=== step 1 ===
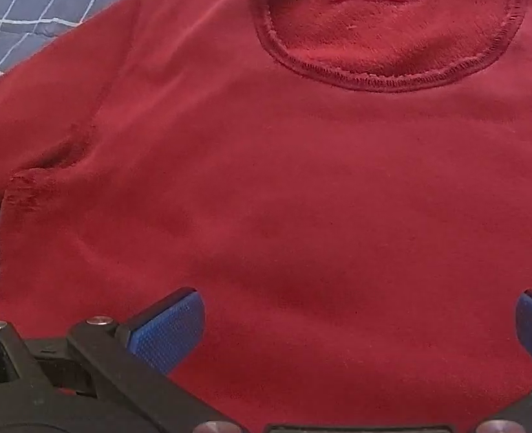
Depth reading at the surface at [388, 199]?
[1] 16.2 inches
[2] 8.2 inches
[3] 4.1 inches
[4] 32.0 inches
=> [2]
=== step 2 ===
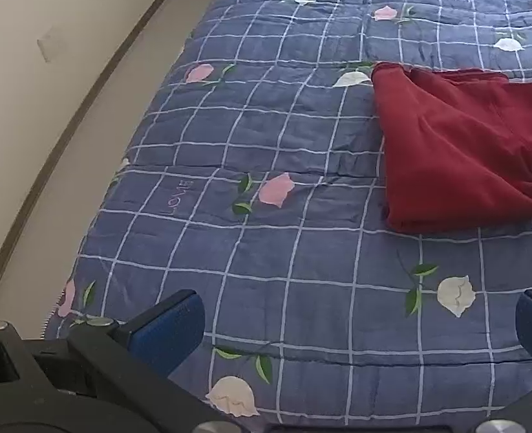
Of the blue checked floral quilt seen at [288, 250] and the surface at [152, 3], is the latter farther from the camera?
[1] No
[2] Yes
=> [2]
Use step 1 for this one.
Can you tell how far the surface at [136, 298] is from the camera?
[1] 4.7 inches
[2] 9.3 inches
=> [2]
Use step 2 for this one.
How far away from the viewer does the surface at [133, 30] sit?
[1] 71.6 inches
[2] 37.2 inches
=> [1]
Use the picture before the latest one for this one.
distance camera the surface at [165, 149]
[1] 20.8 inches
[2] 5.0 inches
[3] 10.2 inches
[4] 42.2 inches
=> [3]
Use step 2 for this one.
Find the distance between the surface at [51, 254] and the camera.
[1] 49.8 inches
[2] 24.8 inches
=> [1]
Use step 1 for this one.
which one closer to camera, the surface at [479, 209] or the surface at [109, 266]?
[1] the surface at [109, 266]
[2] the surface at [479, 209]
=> [2]
